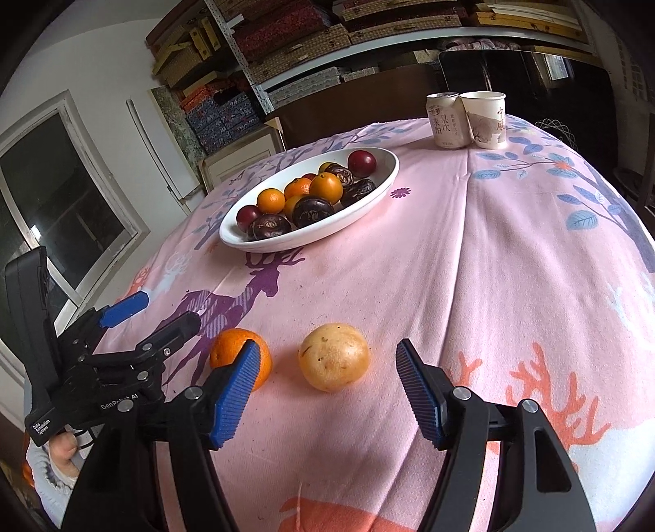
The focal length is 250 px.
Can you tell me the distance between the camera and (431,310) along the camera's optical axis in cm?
15.9

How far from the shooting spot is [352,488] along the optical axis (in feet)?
0.313

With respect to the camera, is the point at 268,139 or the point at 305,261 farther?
the point at 268,139

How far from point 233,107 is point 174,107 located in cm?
48.2

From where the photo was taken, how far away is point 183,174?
1343 mm

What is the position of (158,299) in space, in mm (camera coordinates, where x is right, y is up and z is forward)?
(-275, -33, 339)

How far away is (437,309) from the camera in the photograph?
15.8cm

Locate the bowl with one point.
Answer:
[385, 186]

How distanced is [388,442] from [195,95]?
1889 millimetres

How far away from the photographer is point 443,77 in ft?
2.384

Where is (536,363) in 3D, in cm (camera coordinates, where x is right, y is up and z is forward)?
(11.7, -4.8, 10.0)

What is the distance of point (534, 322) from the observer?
0.116 meters

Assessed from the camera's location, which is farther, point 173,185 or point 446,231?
point 173,185

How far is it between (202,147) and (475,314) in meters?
1.874

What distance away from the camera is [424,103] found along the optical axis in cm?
87.4

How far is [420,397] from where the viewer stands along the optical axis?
0.081 metres

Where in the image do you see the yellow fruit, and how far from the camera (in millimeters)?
(334,357), 131 millimeters

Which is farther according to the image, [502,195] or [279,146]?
[279,146]

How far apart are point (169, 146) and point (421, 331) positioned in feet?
5.711
